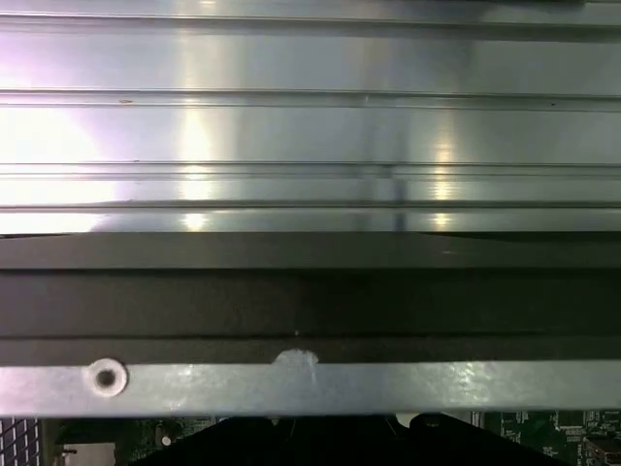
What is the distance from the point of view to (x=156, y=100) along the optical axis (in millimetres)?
207

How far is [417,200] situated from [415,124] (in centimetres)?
4.3

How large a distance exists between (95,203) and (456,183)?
20.2 centimetres

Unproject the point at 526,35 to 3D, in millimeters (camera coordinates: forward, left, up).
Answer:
(217, -124, 116)

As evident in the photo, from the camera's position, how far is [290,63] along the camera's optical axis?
213 mm

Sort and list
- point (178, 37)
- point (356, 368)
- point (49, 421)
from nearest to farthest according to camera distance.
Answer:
point (356, 368), point (49, 421), point (178, 37)

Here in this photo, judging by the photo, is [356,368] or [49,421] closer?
[356,368]

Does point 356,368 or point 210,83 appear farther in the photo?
point 210,83

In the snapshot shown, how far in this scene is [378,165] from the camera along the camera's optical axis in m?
0.22

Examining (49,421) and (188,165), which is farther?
(188,165)

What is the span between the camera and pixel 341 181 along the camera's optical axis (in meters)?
0.22

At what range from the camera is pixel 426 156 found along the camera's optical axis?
218 mm

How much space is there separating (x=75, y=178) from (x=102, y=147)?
0.075ft

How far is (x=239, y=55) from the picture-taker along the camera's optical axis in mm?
210

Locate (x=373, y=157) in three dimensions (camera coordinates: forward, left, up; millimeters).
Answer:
(216, -35, 45)

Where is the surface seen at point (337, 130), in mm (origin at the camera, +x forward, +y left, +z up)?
(215, -15, 60)

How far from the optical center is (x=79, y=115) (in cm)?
20.4

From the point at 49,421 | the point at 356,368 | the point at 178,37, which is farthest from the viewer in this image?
the point at 178,37

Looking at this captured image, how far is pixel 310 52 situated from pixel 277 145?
0.06 meters

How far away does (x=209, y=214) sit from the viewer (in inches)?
8.42

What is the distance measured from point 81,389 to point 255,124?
18.4 cm

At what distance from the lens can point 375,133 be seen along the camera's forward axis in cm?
21.6

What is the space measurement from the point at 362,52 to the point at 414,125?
5.0 centimetres
